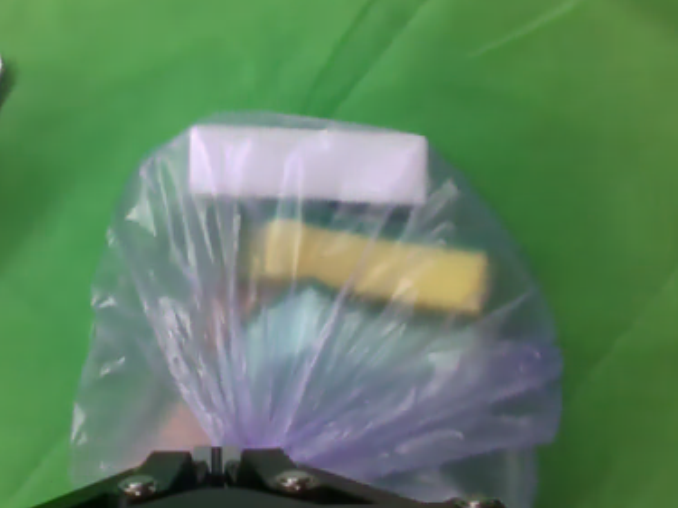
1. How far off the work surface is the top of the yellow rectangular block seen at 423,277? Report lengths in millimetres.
89
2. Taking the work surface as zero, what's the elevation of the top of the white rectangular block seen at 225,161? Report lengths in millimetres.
76
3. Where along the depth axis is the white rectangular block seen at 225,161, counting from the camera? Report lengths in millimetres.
330
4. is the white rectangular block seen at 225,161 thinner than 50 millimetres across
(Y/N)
Y.
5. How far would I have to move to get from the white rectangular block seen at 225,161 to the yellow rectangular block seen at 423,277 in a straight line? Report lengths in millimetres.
91
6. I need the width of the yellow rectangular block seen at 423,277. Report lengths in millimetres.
23
